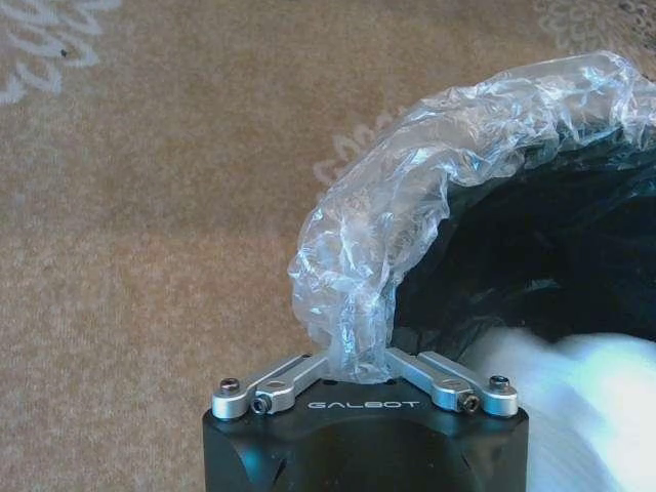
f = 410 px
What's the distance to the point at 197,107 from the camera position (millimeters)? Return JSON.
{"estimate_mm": 530}
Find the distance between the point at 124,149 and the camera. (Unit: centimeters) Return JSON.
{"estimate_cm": 48.2}
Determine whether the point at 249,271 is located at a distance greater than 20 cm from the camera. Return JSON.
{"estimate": true}
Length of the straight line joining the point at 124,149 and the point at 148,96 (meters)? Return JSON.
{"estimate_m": 0.081}
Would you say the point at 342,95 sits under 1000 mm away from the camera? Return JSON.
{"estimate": true}
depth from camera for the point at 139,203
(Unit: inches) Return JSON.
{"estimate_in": 18.5}
